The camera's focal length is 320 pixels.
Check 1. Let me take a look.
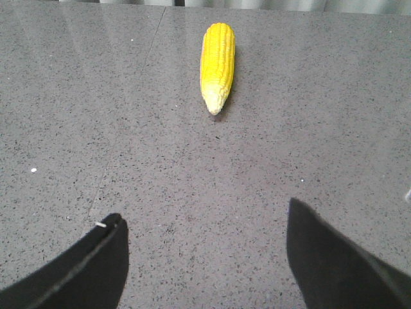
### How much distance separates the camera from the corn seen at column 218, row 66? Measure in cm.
42.1 cm or so.

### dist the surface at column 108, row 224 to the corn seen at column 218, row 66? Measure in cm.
Somewhere around 35.0 cm.

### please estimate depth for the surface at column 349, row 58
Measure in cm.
It's about 51.2 cm away.

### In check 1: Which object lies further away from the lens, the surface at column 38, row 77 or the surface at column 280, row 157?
The farther one is the surface at column 38, row 77.

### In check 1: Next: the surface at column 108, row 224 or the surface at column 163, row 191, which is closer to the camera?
The closer one is the surface at column 108, row 224.

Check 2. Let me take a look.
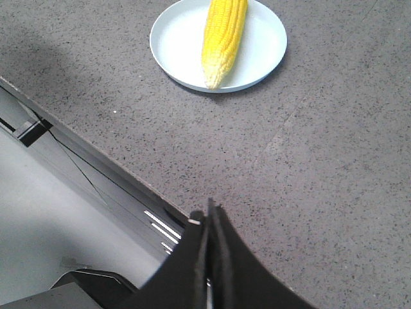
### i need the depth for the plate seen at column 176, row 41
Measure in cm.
Approximately 44.8 cm.

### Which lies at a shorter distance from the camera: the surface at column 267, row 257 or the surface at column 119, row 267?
That would be the surface at column 267, row 257.

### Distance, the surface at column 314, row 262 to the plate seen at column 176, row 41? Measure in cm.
Close to 32.9 cm.

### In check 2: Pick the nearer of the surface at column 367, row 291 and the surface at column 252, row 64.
The surface at column 367, row 291, it seems.

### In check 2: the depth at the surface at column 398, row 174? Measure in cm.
The surface at column 398, row 174 sits about 34.6 cm away.

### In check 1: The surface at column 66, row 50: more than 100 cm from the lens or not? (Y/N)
N

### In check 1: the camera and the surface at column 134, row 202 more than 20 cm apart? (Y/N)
Y

